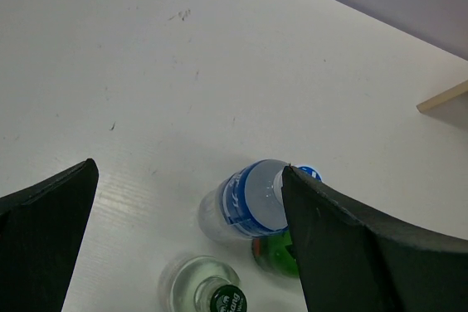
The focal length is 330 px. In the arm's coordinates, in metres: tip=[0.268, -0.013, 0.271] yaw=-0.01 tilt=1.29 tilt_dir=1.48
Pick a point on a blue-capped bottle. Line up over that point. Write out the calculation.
Blue-capped bottle: pixel (244, 209)
Going straight down, the gripper lands at: (138, 229)
Gap right in the image ≈ 0.071 m
Gap up in the image ≈ 0.003 m
Image right, in the arm's axes = (cos(yaw), sin(yaw)) = (cos(-0.01), sin(-0.01)) = (1.000, -0.010)
Image up, in the arm's axes = (-sin(yaw), cos(yaw)) = (0.010, 1.000)
Move = gap right · image right + gap up · image up = 0.071 · (1.000, -0.010) + 0.003 · (0.010, 1.000) = (0.071, 0.002) m
Goal = tip + move = (0.268, -0.013) + (0.071, 0.002) = (0.339, -0.011) m
Length of the move = √(0.071² + 0.002²) = 0.071 m
Lined up before the move (within 0.02 m)? 0.071 ≥ 0.02, so no
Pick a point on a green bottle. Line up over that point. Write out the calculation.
Green bottle: pixel (273, 252)
Going straight down, the gripper lands at: (138, 229)
Gap right in the image ≈ 0.137 m
Gap up in the image ≈ -0.026 m
Image right, in the arm's axes = (cos(yaw), sin(yaw)) = (cos(-0.01), sin(-0.01)) = (1.000, -0.010)
Image up, in the arm's axes = (-sin(yaw), cos(yaw)) = (0.010, 1.000)
Move = gap right · image right + gap up · image up = 0.137 · (1.000, -0.010) + (-0.026) · (0.010, 1.000) = (0.137, -0.027) m
Goal = tip + move = (0.268, -0.013) + (0.137, -0.027) = (0.405, -0.040) m
Length of the move = √(0.137² + (-0.027)²) = 0.140 m
Lined up before the move (within 0.02 m)? 0.140 ≥ 0.02, so no
